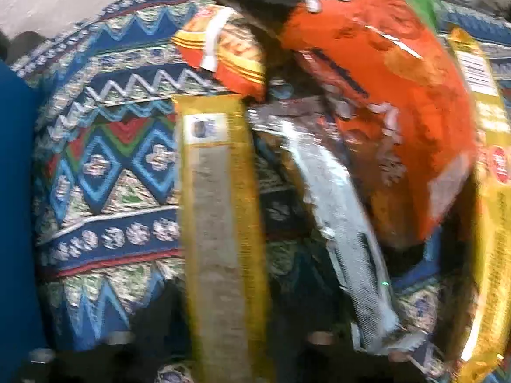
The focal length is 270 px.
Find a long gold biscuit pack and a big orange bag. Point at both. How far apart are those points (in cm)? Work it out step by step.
Long gold biscuit pack: pixel (220, 255), depth ≈ 10.3 cm
Big orange bag: pixel (386, 97), depth ≈ 8.5 cm
Difference in the image plane ≈ 9.2 cm
Depth difference = 10.3 - 8.5 = 1.8 cm
Total distance = √(difference in the image plane² + depth difference²) = √(9.2² + 1.8²) = 9.4 cm
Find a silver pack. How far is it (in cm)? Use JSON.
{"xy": [343, 229], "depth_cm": 11.0}
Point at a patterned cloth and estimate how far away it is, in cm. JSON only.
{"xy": [115, 185], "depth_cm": 13.9}
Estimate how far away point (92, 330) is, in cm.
12.2
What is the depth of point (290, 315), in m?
0.090
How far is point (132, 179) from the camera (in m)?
0.140
